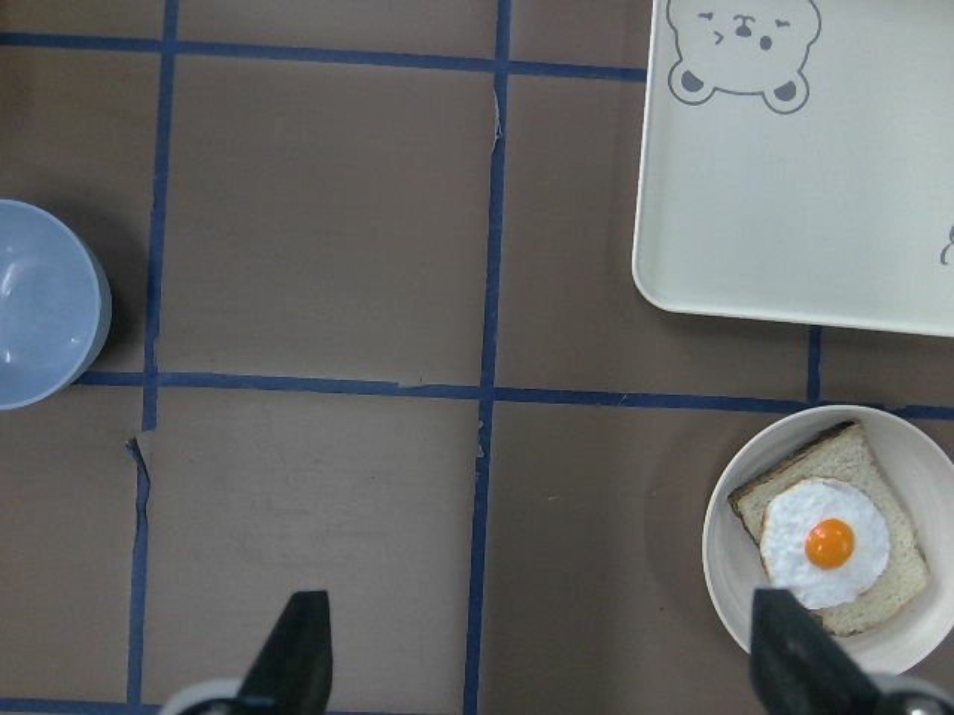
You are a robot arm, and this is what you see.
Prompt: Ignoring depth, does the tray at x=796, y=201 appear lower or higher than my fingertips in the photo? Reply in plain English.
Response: In the photo, the tray at x=796, y=201 appears higher than the fingertips.

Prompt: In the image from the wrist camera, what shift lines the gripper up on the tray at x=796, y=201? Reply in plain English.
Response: 21.6 cm to the right and 13.4 cm up, then it's aligned.

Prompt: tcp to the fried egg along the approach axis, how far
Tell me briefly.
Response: The fried egg: 30.5 cm.

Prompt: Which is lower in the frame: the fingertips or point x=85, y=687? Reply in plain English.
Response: In the frame, point x=85, y=687 appears lower than the fingertips.

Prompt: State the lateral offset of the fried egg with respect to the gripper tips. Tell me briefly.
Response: 22.2 cm to the right, approximately.

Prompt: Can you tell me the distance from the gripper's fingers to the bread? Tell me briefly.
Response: Distance is 40.6 cm.

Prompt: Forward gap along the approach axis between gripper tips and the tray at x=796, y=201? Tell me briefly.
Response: Approximately 36.6 cm.

